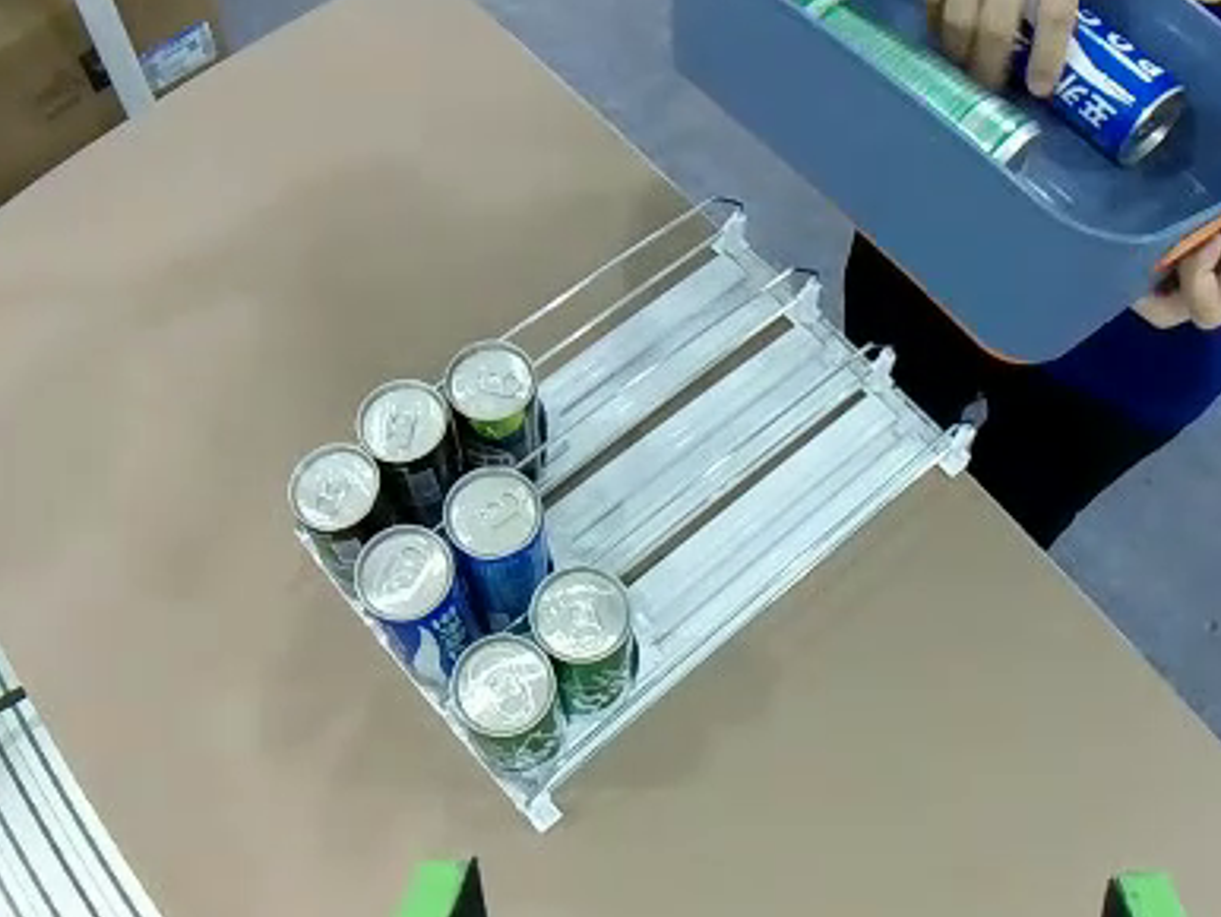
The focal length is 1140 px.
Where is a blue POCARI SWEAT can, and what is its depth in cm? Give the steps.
Position in the image: (406, 580)
Edges: (384, 630), (455, 577)
Span in pixels = √((455 − 384)² + (630 − 577)²) = 89 px
Physical span ≈ 4.6 cm
Distance = focal length × physical span / span in pixels = 1140 × 4.6 / 89 = 58.9 cm
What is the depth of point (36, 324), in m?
0.731
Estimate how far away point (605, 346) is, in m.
0.768
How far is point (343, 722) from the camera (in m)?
0.666
